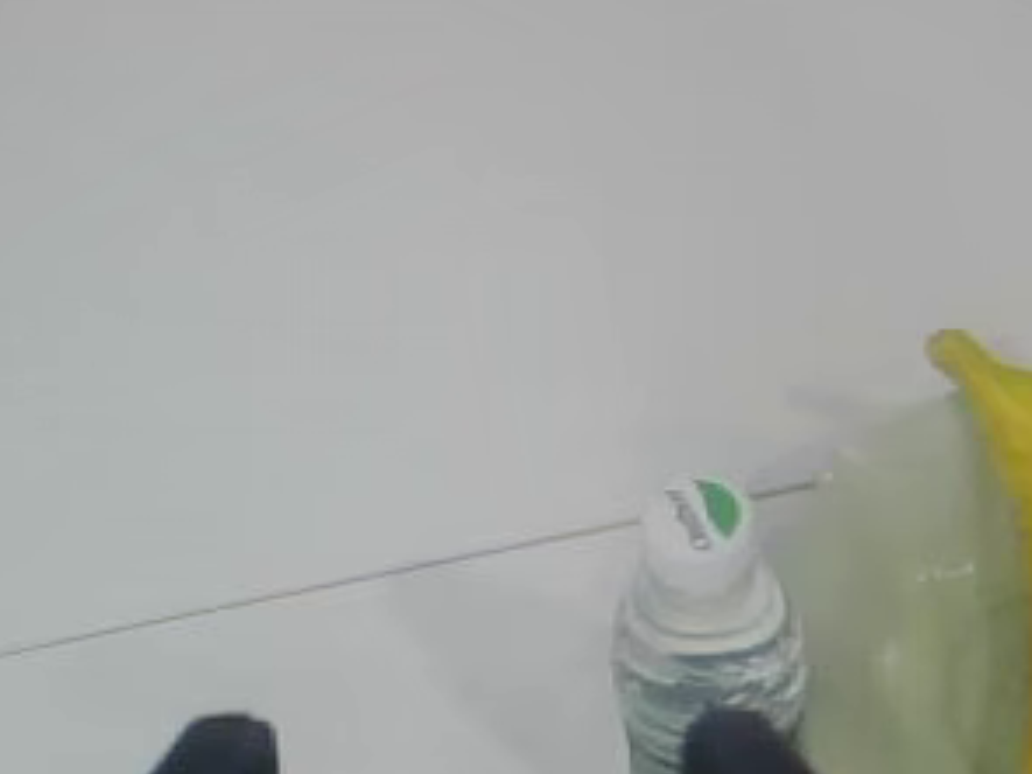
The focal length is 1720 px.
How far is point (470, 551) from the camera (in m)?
0.702
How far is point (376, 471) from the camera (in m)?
0.735
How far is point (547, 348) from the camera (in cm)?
76.3
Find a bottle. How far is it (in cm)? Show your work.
Pixel: (711, 646)
Edges: (614, 666), (800, 635)
Apparent size = √((800 - 614)² + (666 - 635)²) = 189 px
True size ≈ 5.7 cm
Depth = focal length · true size / apparent size = 1720 · 5.7 / 189 = 51.9 cm
